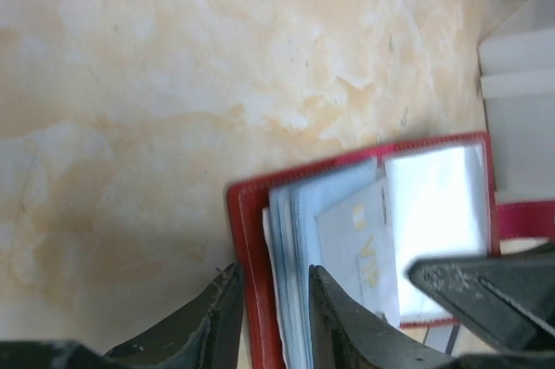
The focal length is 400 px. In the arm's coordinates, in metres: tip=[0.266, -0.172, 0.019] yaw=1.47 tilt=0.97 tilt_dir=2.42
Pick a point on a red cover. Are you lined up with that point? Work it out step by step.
Red cover: pixel (527, 220)
Spot straight below the gripper: (265, 272)
Offset right in the picture ≈ 0.136 m
Offset up in the picture ≈ 0.014 m
Picture right, in the arm's axes = (cos(yaw), sin(yaw)) = (cos(1.47), sin(1.47)) = (0.101, 0.995)
Picture up, in the arm's axes = (-sin(yaw), cos(yaw)) = (-0.995, 0.101)
Move = offset right * picture right + offset up * picture up = 0.136 * (0.101, 0.995) + 0.014 * (-0.995, 0.101) = (0.000, 0.137) m
New position = tip + move = (0.266, -0.172) + (0.000, 0.137) = (0.266, -0.035) m
Distance to move = sqrt(0.000^2 + 0.137^2) = 0.137 m
Lined up (within 0.02 m)? 0.137 >= 0.02, so no
